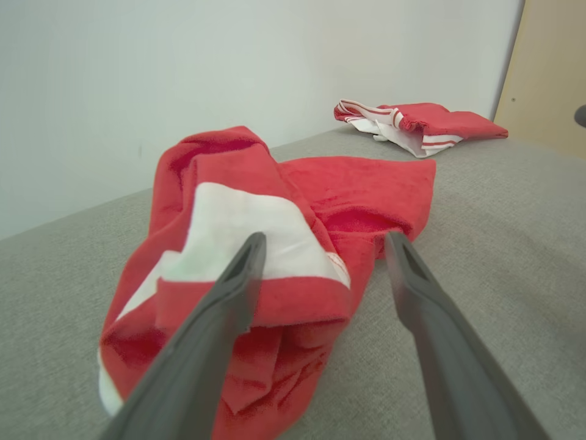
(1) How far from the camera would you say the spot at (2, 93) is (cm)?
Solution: Looks like 39.1 cm.
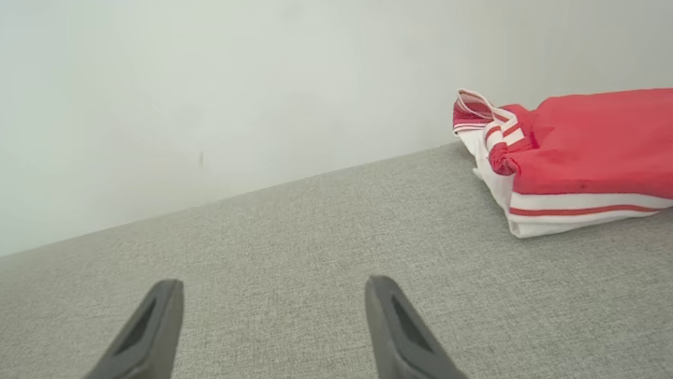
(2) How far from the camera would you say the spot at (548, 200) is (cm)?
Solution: Looks like 25.1 cm.
